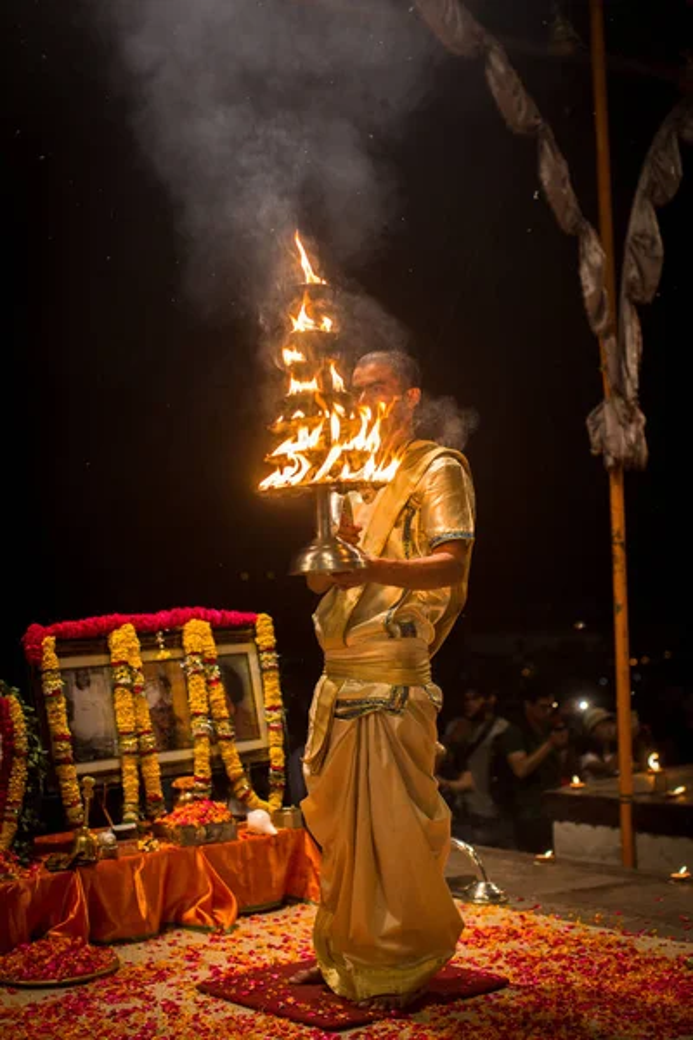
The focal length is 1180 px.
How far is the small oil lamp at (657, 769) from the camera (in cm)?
818.8
